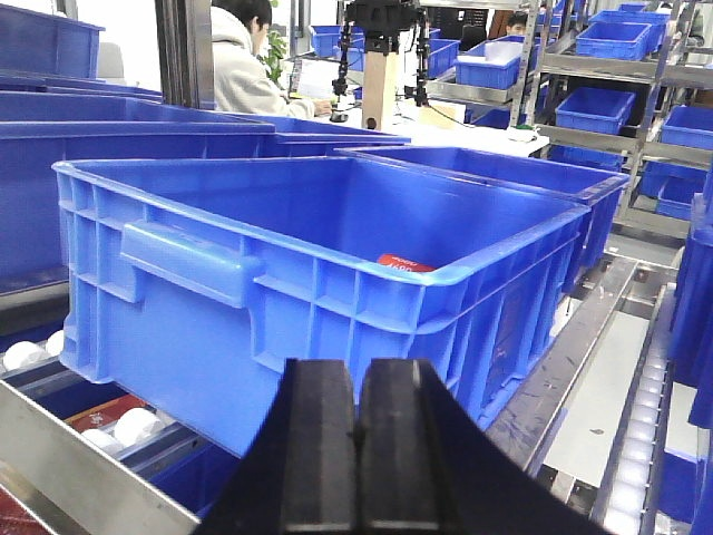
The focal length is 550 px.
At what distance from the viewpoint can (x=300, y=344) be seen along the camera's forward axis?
1.000 ft

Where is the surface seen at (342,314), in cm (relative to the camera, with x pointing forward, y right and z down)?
(27.8, -0.7, 3.2)

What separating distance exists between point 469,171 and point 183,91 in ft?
1.956

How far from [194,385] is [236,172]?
0.855 ft

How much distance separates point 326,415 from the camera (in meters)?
0.098

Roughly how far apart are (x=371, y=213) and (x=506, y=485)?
0.667m

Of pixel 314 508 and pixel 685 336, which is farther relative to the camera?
pixel 685 336

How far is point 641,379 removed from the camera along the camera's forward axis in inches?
23.46

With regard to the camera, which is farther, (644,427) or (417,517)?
(644,427)

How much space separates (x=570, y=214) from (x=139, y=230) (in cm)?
37.3

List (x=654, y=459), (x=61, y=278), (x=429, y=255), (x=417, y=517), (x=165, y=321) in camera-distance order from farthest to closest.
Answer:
(x=429, y=255) > (x=61, y=278) > (x=654, y=459) > (x=165, y=321) > (x=417, y=517)

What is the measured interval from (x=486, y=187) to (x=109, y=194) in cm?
42.5

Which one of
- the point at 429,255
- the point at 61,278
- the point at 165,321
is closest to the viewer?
the point at 165,321

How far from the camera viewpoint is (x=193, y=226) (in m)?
0.337

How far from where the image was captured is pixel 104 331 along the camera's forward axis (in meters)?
0.400

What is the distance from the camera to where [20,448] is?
392 millimetres

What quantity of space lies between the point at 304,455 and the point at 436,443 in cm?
2.1

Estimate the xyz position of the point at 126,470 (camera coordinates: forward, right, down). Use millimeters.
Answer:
(350, -142, 136)

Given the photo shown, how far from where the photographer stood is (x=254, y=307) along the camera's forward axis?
0.308 m

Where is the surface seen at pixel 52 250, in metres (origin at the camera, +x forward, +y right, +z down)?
(0.578, -0.311, -0.001)

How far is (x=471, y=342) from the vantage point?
361mm

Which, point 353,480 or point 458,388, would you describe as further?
point 458,388

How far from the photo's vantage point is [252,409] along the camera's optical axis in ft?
1.096
